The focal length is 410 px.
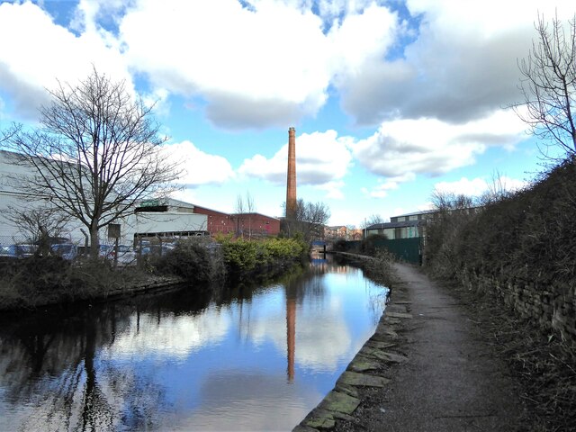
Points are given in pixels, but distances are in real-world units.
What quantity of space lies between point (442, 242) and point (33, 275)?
59.7 feet

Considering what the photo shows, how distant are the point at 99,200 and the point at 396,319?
1381cm

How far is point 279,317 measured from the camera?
40.9 feet

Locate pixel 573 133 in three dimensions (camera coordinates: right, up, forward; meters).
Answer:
(5.35, 1.54, 7.75)

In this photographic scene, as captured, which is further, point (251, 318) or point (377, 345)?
point (251, 318)

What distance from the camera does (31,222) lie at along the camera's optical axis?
43.5 ft

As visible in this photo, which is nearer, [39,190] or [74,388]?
[74,388]

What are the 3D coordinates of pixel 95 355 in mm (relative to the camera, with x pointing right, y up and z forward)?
(-3786, -2740, 8148)

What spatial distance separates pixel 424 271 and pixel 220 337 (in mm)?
16457

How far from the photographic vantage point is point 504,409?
4.38m

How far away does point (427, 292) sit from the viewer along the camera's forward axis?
1460cm

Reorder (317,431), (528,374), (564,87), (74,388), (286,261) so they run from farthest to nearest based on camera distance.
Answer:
(286,261) → (564,87) → (74,388) → (528,374) → (317,431)

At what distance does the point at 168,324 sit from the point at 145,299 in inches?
211

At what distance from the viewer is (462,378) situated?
5371mm

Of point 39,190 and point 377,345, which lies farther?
point 39,190

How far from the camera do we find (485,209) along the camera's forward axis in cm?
1540

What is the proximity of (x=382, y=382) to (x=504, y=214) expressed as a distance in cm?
694

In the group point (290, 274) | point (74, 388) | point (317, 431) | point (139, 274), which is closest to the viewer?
point (317, 431)

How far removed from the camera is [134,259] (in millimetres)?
18953

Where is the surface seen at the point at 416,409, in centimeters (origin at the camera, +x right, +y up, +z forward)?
(140, -210, 450)

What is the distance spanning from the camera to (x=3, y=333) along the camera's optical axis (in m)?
9.76

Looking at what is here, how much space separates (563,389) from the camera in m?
3.94

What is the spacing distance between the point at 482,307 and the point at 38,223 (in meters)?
13.4
